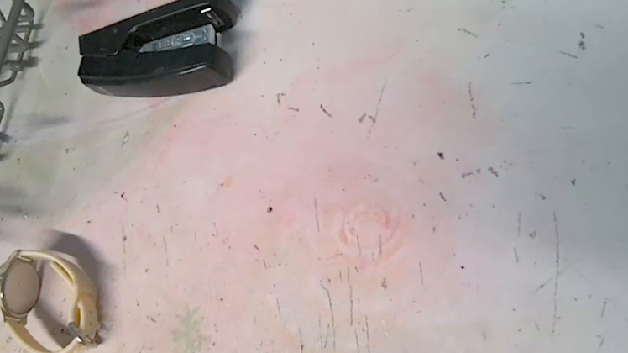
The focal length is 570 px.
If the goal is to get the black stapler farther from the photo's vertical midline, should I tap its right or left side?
right

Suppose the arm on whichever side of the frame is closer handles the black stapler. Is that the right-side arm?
no

